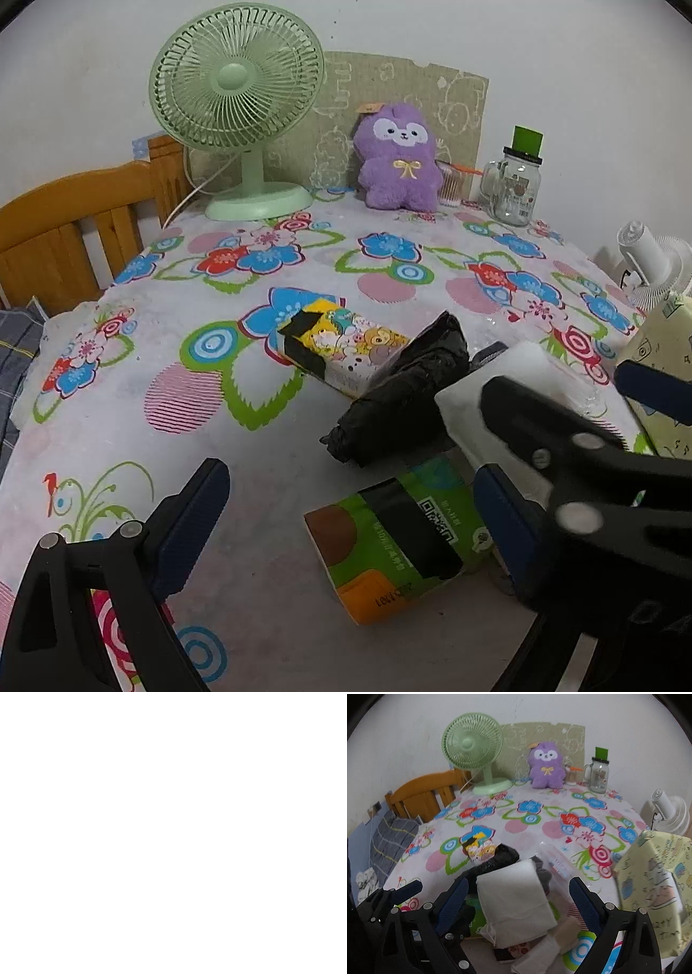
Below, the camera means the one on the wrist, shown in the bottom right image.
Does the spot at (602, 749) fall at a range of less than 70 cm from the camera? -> Yep.
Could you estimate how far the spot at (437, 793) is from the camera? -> About 68.5 cm.
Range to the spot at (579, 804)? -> About 36.3 cm.
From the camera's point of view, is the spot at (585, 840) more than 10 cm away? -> Yep.
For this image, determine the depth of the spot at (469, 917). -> About 10.9 cm.
